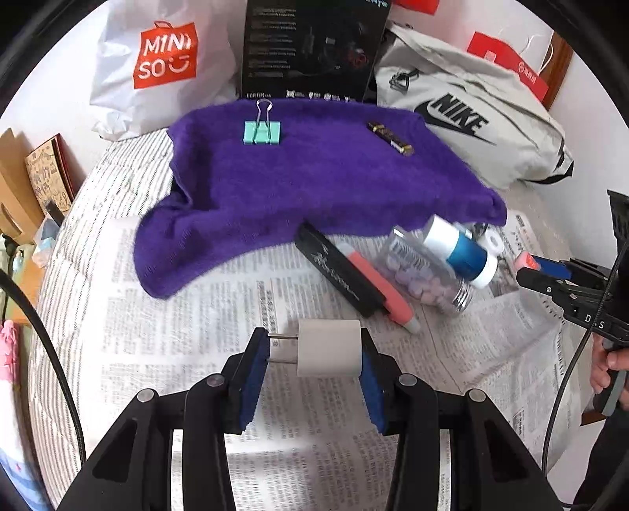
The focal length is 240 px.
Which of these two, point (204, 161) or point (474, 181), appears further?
point (474, 181)

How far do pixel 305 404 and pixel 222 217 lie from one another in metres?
0.129

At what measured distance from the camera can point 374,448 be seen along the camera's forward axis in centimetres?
11.4

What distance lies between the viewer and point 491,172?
300 millimetres

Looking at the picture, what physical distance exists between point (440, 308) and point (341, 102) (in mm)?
297

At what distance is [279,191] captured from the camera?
0.693 feet

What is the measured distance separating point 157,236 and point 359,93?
0.397m

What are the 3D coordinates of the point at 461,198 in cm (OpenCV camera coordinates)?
(15.1, -7.5, 20.0)

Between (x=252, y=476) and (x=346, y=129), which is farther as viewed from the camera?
(x=346, y=129)

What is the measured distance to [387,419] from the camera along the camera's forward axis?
0.061 m

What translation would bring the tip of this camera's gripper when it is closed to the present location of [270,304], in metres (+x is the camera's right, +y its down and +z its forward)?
(-0.028, -0.014, 0.033)

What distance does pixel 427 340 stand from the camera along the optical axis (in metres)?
0.163

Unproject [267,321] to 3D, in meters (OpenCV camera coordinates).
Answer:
(-0.029, 0.032, 0.157)

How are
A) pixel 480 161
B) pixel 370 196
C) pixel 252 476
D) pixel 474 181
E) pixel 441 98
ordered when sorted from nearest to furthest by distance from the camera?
pixel 252 476 → pixel 370 196 → pixel 474 181 → pixel 441 98 → pixel 480 161

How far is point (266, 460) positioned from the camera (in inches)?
4.12

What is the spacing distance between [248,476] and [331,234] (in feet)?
0.597

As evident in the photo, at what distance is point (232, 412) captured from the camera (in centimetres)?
6.3

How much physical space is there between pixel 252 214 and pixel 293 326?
80 mm

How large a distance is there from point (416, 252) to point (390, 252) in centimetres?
1.9

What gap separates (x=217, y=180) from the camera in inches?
8.28

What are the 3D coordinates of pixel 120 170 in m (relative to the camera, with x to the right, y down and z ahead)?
(-0.244, -0.131, 0.217)

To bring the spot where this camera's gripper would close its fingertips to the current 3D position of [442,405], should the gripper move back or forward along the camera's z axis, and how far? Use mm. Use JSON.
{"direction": "back", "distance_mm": 66}

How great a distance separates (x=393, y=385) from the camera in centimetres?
7.3

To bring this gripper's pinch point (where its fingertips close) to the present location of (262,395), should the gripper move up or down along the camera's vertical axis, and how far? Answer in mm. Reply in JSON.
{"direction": "down", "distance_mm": 39}

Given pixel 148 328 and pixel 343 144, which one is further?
pixel 343 144

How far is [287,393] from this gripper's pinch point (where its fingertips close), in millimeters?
40

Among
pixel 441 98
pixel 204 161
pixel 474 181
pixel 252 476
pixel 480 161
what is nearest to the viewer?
pixel 252 476
